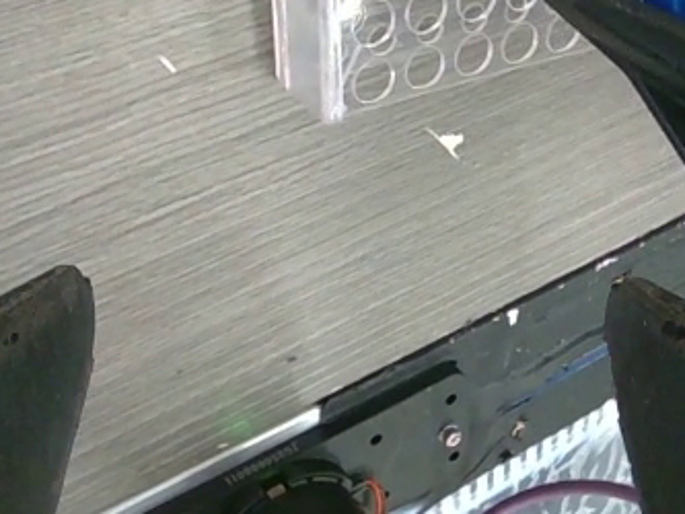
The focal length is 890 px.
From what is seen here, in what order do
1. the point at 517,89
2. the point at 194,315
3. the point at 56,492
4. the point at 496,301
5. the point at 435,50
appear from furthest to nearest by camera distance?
1. the point at 496,301
2. the point at 517,89
3. the point at 194,315
4. the point at 435,50
5. the point at 56,492

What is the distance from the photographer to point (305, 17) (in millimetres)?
251

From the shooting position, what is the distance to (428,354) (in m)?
0.403

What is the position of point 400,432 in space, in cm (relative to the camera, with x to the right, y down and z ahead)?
(2.6, 7.8, 40.8)

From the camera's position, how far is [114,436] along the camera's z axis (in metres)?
0.336

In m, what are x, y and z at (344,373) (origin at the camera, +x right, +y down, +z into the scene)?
(0.001, 0.048, 0.381)

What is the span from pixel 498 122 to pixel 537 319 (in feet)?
0.395

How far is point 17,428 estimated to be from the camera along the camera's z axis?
119mm

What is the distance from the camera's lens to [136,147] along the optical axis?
0.276m

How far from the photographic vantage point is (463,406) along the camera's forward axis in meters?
0.422

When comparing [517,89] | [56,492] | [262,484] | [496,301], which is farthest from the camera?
[496,301]

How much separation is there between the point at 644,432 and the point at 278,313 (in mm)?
225

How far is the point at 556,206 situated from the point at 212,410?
0.566 feet

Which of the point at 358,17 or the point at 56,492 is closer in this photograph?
the point at 56,492

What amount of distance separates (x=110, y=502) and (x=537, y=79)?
0.235 metres

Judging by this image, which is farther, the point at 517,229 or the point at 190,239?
the point at 517,229

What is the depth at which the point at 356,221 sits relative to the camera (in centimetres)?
34.0

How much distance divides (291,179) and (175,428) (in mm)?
110

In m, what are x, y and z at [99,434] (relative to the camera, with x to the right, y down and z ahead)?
(-0.088, 0.064, 0.332)

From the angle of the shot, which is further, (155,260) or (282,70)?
(155,260)

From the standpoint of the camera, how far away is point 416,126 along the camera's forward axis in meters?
0.330

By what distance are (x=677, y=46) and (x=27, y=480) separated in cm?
12.4

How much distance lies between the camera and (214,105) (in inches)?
11.12
